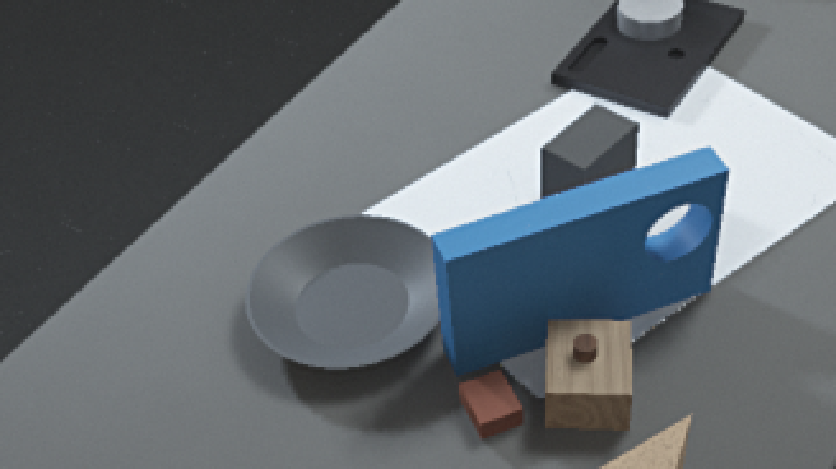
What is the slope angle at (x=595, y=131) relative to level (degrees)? 0 deg
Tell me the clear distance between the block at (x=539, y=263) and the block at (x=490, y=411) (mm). 17 mm
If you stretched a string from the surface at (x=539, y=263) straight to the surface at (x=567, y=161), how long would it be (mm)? 131 mm
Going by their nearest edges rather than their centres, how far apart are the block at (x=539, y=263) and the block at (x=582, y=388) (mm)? 7 mm
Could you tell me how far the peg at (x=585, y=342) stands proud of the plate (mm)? 11 mm
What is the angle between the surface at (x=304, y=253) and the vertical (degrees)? 56 deg
